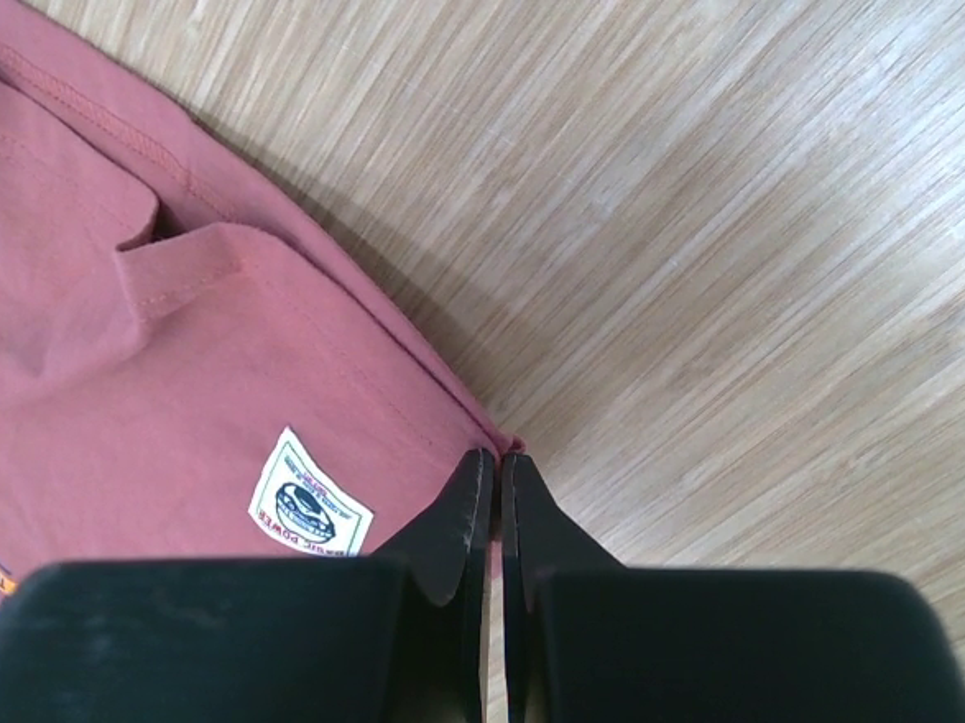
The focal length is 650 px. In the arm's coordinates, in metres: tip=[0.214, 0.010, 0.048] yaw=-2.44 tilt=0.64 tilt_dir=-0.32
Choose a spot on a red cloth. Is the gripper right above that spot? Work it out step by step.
Red cloth: at (152, 362)
Going straight down, the gripper lands at: (548, 416)
Error right in the picture ≈ -0.131 m
Error up in the picture ≈ 0.006 m
Picture right, in the arm's axes = (cos(yaw), sin(yaw)) = (cos(-2.44), sin(-2.44)) = (-0.764, -0.645)
Picture up, in the arm's axes = (-sin(yaw), cos(yaw)) = (0.645, -0.764)
Move = error right * picture right + error up * picture up = -0.131 * (-0.764, -0.645) + 0.006 * (0.645, -0.764) = (0.104, 0.080) m
Target = tip + move = (0.214, 0.010) + (0.104, 0.080) = (0.318, 0.090) m
Distance to move = sqrt(0.104^2 + 0.080^2) = 0.131 m
Lined up (within 0.02 m)? 0.131 >= 0.02, so no
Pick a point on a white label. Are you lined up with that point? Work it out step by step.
White label: at (301, 508)
Going straight down, the gripper lands at: (548, 416)
Error right in the picture ≈ -0.082 m
Error up in the picture ≈ -0.041 m
Picture right, in the arm's axes = (cos(yaw), sin(yaw)) = (cos(-2.44), sin(-2.44)) = (-0.764, -0.645)
Picture up, in the arm's axes = (-sin(yaw), cos(yaw)) = (0.645, -0.764)
Move = error right * picture right + error up * picture up = -0.082 * (-0.764, -0.645) + (-0.041) * (0.645, -0.764) = (0.036, 0.084) m
Target = tip + move = (0.214, 0.010) + (0.036, 0.084) = (0.250, 0.094) m
Distance to move = sqrt(0.036^2 + 0.084^2) = 0.091 m
Lined up (within 0.02 m)? 0.091 >= 0.02, so no
